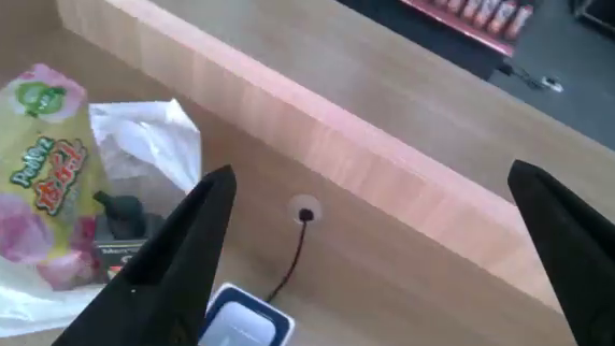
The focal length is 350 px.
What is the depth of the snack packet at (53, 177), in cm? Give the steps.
Physical size ≈ 21.8 cm
Opposite edges: (53, 70), (53, 288)
Size in pixels = 288 − 70 = 218 px
Depth = focal length × physical size / size in pixels = 350 × 21.8 / 218 = 35.0 cm
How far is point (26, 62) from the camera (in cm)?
52.5
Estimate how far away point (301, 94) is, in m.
0.30
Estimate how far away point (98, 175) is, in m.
0.40
